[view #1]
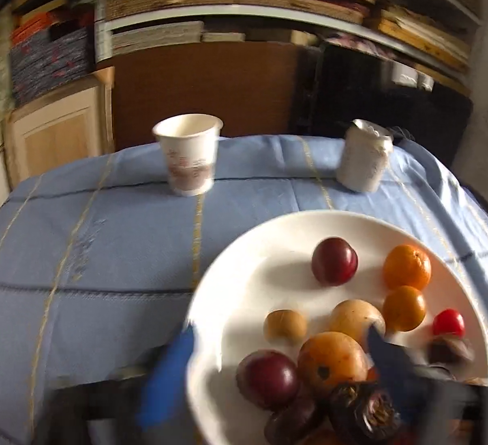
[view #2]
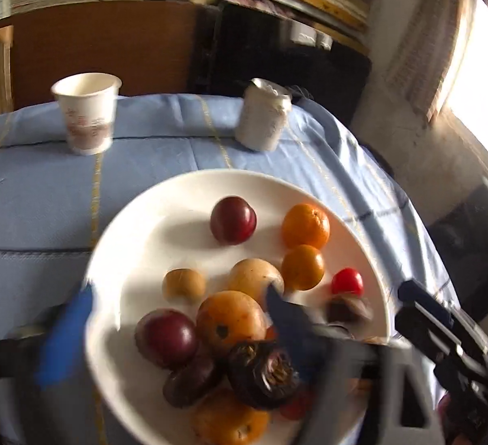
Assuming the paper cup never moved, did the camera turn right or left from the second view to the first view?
left
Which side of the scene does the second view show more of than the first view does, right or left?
right
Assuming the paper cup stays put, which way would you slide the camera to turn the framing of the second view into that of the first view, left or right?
left
